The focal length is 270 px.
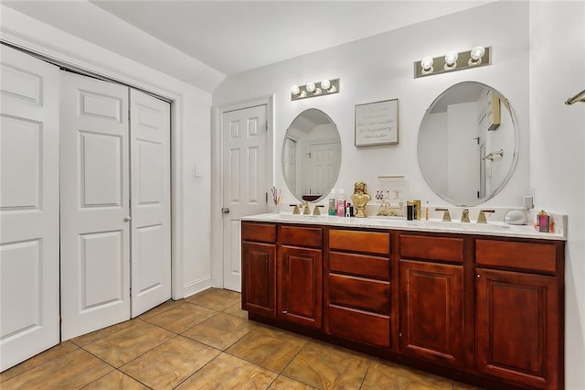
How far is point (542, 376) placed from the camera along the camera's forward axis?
1391 mm

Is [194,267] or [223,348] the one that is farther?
[194,267]

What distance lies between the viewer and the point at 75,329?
6.93 ft

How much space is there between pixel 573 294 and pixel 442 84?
5.25 ft

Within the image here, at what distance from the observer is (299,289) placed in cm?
213

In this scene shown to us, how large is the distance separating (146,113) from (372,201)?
235 centimetres

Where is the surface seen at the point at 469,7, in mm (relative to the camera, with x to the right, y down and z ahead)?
(1335, -1411, 2002)

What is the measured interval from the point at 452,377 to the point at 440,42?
7.87 feet

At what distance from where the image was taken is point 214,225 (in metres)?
3.29

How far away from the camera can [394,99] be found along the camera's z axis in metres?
2.28

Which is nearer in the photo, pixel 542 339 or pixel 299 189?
pixel 542 339

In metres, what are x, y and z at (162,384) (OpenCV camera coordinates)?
(-0.79, 1.14, 1.60)

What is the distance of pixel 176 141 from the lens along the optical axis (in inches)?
114

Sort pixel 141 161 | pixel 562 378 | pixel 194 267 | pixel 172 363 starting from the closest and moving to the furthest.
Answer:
pixel 562 378 → pixel 172 363 → pixel 141 161 → pixel 194 267

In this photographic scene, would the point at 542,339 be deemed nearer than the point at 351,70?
Yes

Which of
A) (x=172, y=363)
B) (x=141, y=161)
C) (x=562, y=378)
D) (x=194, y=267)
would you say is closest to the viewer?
(x=562, y=378)

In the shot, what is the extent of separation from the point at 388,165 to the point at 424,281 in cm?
102

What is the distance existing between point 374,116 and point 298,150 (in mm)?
830

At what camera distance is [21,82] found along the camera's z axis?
1.80 m

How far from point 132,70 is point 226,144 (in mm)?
1151

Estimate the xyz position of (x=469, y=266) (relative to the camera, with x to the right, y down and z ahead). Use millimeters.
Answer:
(1041, 423, 1562)

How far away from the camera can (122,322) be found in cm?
239

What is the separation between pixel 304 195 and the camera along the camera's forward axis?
2744 mm
